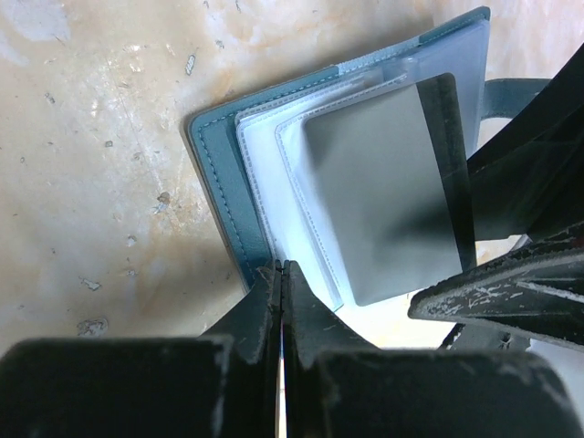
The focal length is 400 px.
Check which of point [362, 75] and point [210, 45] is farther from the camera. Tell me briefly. Looks like point [362, 75].
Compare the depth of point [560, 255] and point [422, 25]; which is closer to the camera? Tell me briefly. Point [560, 255], it seems.
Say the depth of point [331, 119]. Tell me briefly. 0.135 meters.
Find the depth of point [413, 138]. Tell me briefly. 0.139 meters or so.
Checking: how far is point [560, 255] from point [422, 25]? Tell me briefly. Roughly 0.132 meters in a straight line.
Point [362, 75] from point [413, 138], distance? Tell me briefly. Roughly 0.030 meters in a straight line.
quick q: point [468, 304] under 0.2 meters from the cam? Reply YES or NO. YES
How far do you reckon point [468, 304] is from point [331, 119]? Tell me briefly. It's about 0.079 meters.
